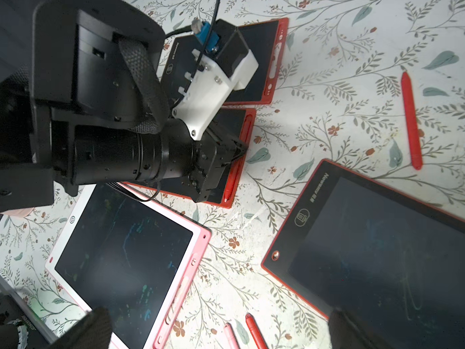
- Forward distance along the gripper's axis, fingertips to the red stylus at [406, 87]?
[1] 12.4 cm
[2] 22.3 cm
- 2
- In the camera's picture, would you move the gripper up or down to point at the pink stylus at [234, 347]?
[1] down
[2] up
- 1
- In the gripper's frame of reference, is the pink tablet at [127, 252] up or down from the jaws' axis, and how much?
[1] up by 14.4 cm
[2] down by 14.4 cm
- 2
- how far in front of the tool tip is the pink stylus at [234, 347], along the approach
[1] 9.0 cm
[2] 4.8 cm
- 1
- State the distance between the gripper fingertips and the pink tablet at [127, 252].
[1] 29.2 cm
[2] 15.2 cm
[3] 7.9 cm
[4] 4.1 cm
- 1
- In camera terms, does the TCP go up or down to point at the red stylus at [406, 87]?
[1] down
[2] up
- 2
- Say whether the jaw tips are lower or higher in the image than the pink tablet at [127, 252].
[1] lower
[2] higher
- 1
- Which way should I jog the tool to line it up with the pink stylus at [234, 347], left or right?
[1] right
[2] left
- 1
